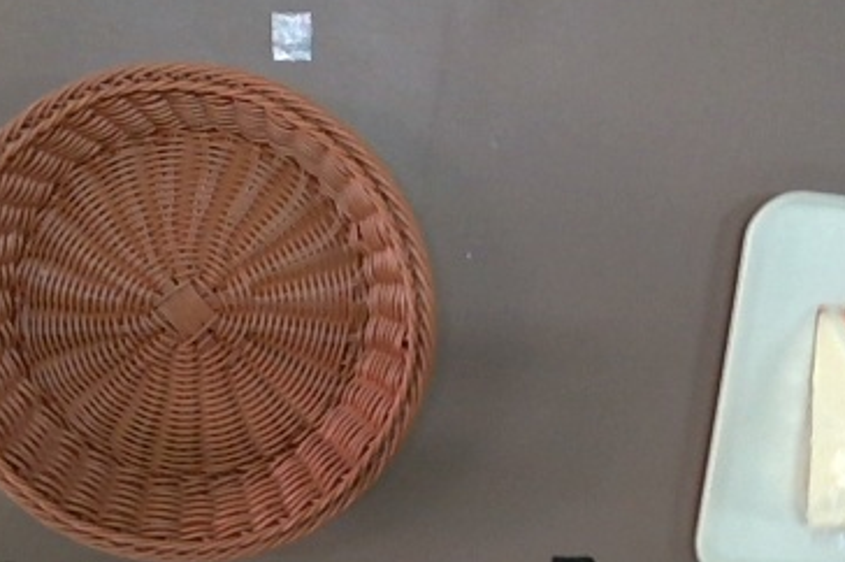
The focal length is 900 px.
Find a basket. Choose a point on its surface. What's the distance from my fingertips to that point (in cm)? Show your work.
Where the fingertips would meet: at (279, 532), depth ≈ 16.3 cm
Basket: at (182, 347), depth ≈ 56.5 cm
Ahead = object depth − fingertip depth = 56.5 − 16.3 = 40.2 cm
Right of the fingertips ≈ -9.1 cm
Down from the fingertips ≈ 1.3 cm
Total distance = √(ahead² + right² + down²) = √(40.2² + (-9.1)² + 1.3²) = 41.2 cm
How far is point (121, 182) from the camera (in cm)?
55.5
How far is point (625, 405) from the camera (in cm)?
58.9
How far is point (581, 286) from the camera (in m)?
0.581
